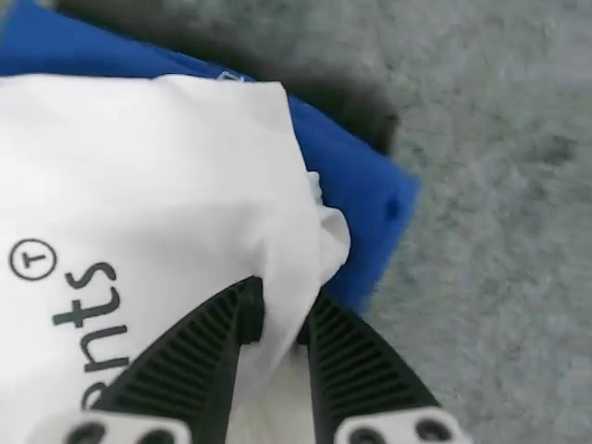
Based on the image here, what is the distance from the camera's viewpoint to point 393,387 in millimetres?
87

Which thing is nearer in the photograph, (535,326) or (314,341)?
(314,341)

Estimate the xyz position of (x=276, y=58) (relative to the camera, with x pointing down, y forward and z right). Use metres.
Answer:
(-0.074, 0.189, -0.013)

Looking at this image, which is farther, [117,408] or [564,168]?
[564,168]

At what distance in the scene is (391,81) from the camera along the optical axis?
186 millimetres

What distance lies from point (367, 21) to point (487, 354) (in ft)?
0.509

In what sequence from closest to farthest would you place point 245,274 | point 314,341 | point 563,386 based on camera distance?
point 314,341
point 245,274
point 563,386

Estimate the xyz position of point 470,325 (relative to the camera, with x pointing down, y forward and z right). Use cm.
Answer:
(4.4, 18.1, 7.1)

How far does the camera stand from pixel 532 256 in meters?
0.180

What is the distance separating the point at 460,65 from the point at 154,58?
127 millimetres

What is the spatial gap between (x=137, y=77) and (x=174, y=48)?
5.7cm

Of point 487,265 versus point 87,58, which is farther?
point 487,265

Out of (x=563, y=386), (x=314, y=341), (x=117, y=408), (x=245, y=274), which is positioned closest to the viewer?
(x=117, y=408)

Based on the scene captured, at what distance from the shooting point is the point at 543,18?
18.2 centimetres

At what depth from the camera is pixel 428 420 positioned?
0.076m

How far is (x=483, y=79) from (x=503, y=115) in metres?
0.018

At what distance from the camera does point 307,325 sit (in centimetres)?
11.2

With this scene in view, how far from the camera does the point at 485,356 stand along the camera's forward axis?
0.592 ft

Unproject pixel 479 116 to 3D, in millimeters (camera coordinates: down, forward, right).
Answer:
(-46, 183, 76)

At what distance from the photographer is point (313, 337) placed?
0.344 ft

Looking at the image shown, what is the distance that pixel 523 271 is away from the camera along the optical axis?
0.591 feet

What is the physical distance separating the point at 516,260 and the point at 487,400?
6.1 cm

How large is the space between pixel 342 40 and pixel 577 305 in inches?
6.06
